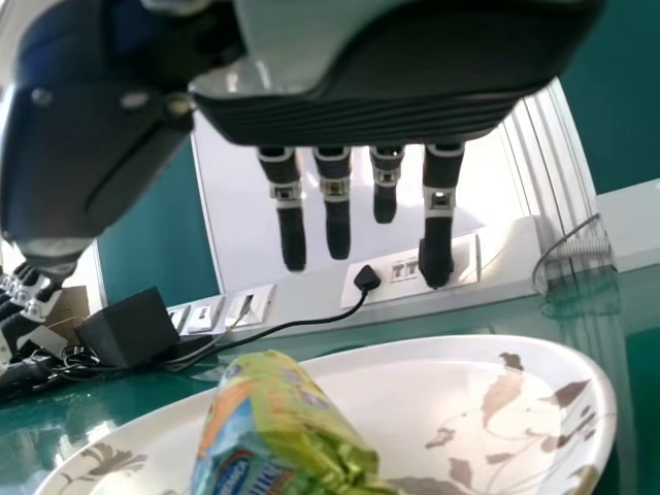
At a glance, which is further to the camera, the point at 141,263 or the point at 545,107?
the point at 141,263

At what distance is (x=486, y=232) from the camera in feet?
1.778

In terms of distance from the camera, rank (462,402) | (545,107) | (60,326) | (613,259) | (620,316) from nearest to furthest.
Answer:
(462,402), (620,316), (613,259), (545,107), (60,326)

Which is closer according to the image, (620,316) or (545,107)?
(620,316)

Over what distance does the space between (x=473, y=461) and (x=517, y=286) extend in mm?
370

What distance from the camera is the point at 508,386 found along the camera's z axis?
0.622ft

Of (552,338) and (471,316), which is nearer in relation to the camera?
(552,338)

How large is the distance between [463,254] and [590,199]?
203 millimetres

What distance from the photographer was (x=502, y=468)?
0.117 meters

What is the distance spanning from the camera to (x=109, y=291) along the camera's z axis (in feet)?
3.941

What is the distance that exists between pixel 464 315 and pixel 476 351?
0.211 meters

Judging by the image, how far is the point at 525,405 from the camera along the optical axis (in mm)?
161

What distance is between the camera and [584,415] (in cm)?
12.0

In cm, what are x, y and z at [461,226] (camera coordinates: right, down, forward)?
(17.2, -3.4, 59.7)

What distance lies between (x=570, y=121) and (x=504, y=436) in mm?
509

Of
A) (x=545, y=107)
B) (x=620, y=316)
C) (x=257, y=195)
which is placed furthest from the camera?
(x=257, y=195)

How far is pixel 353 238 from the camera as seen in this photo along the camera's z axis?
687mm

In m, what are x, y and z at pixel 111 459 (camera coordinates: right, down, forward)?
(-0.145, 0.128, 0.187)

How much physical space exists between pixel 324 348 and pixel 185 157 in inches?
26.68

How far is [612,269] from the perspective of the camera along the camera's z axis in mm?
425

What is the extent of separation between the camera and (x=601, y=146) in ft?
1.561

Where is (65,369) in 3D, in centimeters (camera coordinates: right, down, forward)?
(-52.2, 22.2, 57.4)

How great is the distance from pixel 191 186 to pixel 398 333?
2.228 ft
